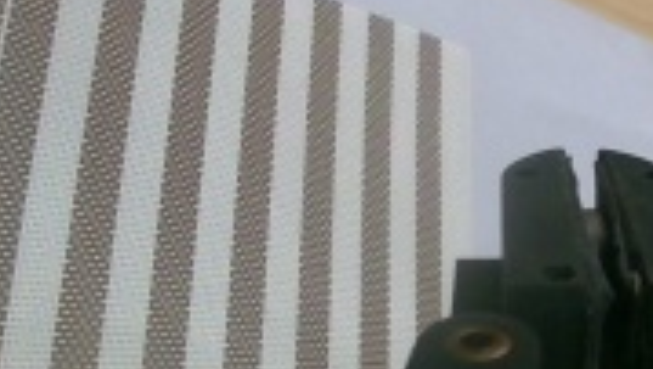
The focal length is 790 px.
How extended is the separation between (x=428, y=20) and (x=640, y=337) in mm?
259

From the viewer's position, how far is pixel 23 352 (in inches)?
8.67

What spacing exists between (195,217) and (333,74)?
0.07 meters

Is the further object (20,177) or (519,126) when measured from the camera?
(519,126)

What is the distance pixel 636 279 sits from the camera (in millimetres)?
78

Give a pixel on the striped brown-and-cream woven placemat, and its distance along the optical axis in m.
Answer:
[96, 151], 0.242 m

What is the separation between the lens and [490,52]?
1.100ft

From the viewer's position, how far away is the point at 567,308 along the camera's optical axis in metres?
0.08

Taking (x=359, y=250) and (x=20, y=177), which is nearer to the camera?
(x=20, y=177)

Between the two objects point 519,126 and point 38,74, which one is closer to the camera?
point 38,74

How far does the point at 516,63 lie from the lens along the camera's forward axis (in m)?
0.34

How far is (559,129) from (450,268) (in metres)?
0.10

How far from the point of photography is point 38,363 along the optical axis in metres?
0.22

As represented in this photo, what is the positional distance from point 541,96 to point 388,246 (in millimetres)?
114

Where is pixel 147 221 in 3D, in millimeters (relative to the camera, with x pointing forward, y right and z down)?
(244, -49, 10)

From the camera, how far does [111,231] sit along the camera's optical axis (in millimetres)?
238

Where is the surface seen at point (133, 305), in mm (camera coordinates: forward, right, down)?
(236, -51, 33)

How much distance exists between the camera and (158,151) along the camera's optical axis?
25.1cm
